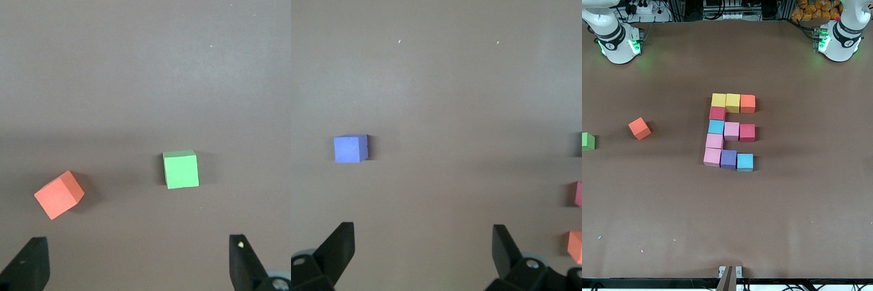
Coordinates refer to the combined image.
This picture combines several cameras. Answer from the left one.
(1) Camera view: the green cube near x=180, y=170 left or right of the gripper?
Solution: right
(2) If we only count the gripper's forward direction, how far is the green cube near x=180, y=170 from the fingertips, in centimeters? Leave out the unit.
Solution: 40
